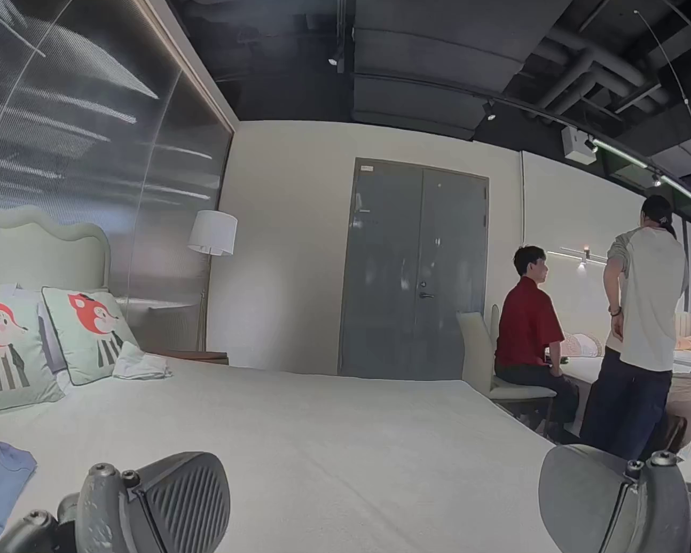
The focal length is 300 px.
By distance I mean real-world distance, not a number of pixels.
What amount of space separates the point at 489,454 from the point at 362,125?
3.191 m

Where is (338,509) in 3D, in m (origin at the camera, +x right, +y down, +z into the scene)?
(-0.021, 0.360, 0.379)

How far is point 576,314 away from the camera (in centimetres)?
274.9

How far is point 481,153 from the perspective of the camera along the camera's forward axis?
297.8 cm

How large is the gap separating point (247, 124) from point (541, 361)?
3.489m

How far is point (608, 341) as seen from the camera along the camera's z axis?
1.007 metres

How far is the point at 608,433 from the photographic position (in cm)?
93.1

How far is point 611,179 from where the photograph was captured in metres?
2.954

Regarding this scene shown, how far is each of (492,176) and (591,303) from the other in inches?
74.58

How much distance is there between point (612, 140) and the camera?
205.0cm

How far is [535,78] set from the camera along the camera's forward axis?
254.1 centimetres

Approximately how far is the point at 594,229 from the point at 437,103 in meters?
2.423

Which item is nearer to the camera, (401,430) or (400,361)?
(401,430)

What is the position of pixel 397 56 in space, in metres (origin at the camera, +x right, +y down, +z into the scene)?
(0.341, -1.735, 1.980)

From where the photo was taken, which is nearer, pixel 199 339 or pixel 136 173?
pixel 136 173

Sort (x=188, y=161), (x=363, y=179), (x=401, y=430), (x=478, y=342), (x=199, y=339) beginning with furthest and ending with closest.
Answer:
1. (x=363, y=179)
2. (x=199, y=339)
3. (x=188, y=161)
4. (x=478, y=342)
5. (x=401, y=430)

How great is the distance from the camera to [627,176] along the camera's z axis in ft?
9.135

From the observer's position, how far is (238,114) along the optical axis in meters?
3.031

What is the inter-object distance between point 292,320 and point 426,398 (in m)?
1.994

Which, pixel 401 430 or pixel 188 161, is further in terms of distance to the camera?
pixel 188 161

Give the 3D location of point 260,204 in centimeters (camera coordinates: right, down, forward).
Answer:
(-85.1, -72.2, 294.8)

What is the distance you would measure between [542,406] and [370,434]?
1333 mm

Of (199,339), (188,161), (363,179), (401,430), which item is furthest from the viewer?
(363,179)
